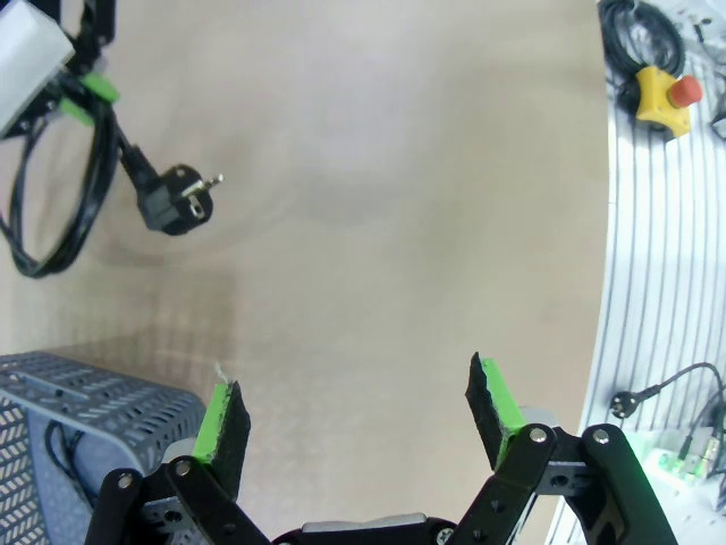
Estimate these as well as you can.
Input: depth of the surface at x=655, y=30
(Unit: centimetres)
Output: 42.3 cm
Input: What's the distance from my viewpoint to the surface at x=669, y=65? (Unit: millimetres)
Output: 428 mm
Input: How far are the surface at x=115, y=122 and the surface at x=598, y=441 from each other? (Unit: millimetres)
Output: 273 mm
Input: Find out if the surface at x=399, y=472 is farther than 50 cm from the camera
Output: No
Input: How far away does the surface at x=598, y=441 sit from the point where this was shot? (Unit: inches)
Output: 3.4 in
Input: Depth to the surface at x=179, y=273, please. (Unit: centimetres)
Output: 29.7 cm
